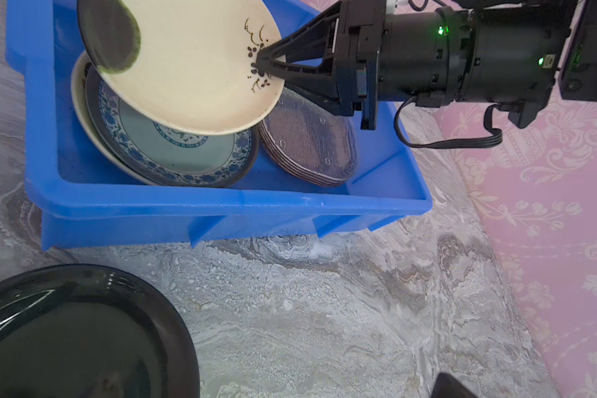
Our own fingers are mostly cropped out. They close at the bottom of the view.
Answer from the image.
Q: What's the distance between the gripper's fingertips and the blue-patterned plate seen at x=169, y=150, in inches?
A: Straight-line range from the fingertips to the blue-patterned plate seen at x=169, y=150: 8.9 inches.
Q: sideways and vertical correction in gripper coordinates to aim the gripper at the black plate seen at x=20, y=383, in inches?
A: To line the gripper up with the black plate seen at x=20, y=383 in its own frame, it should move 5.5 inches to the left and 2.7 inches down.
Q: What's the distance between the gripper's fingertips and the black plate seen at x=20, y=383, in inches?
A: Straight-line range from the fingertips to the black plate seen at x=20, y=383: 6.4 inches.
